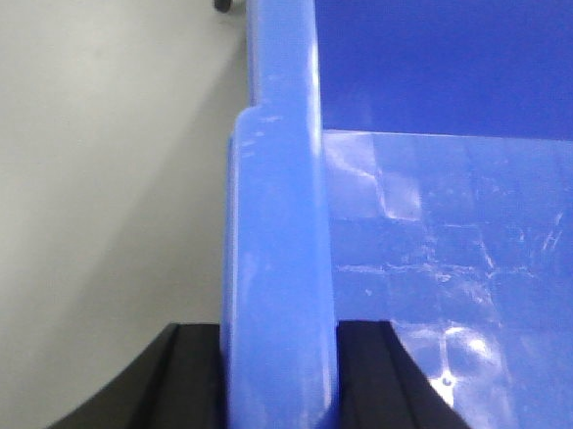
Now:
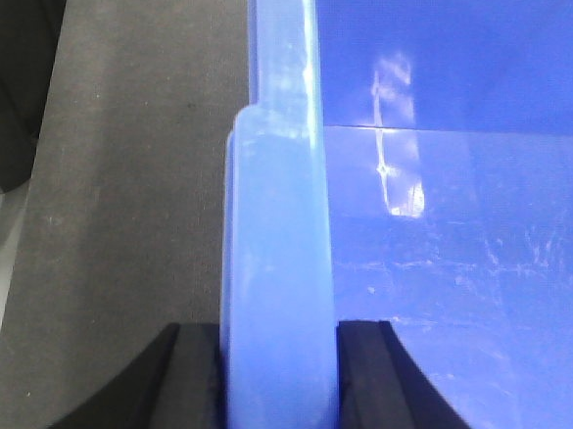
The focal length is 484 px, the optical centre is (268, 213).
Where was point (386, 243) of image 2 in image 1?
[384, 245]
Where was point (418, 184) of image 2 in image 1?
[415, 188]
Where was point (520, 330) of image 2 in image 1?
[517, 332]
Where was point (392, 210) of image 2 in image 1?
[389, 213]
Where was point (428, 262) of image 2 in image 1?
[425, 264]
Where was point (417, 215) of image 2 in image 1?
[414, 219]
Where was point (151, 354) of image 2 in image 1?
on the gripper
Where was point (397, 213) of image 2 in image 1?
[394, 216]
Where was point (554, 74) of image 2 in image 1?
[551, 78]
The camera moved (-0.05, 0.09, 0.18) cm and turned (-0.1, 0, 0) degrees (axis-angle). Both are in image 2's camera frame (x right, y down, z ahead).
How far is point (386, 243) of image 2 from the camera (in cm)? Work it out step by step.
Match in image 1: (384, 245)
Lens distortion: small
With the camera's turn undone = (384, 245) rotated by (0.1, 0, 0) degrees = (384, 244)
Disparity in x = 384 - 386 = -2 px, too small to triangulate
Depth ~ 28.6 cm
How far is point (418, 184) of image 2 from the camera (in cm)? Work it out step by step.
Match in image 1: (415, 188)
Lens distortion: small
With the camera's turn undone = (415, 188) rotated by (0.1, 0, 0) degrees = (415, 187)
Disparity in x = 415 - 418 = -3 px, too small to triangulate
Depth ~ 30.5 cm
